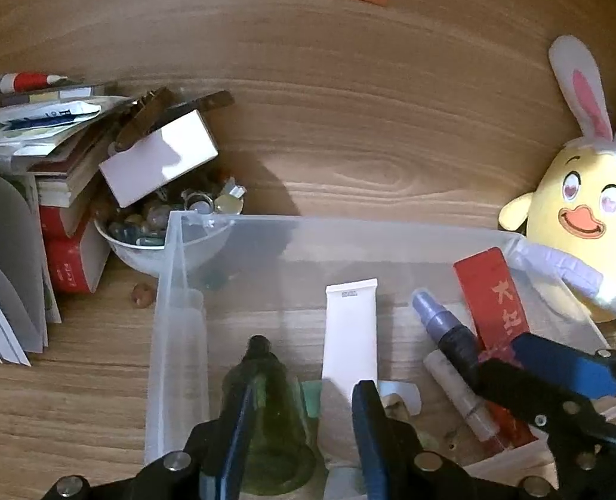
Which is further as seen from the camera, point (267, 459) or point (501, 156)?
point (501, 156)

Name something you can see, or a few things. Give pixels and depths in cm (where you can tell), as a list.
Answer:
- clear bin [177,344]
- desk [425,153]: 32.2 cm
- purple pen [443,326]: 23.7 cm

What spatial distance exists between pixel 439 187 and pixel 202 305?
0.252 m

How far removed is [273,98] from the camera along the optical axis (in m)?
0.274

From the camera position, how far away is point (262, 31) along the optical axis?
23.9 centimetres

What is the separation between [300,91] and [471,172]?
18.8 centimetres

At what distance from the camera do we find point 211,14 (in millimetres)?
224

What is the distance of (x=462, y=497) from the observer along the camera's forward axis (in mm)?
57

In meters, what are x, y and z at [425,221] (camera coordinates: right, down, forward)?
(0.121, -0.032, 0.368)

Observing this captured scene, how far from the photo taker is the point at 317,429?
0.164 metres

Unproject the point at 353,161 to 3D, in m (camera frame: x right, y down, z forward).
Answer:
(0.040, -0.079, 0.318)

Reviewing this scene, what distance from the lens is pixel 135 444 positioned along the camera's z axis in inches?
6.23

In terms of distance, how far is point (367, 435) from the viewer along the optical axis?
0.290ft

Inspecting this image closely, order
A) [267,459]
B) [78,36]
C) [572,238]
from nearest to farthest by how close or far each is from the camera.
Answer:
[267,459]
[78,36]
[572,238]

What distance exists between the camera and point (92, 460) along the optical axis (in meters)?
0.144

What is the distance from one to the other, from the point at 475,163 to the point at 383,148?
0.102 meters

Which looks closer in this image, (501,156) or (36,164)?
(36,164)

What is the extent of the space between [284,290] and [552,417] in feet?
0.599
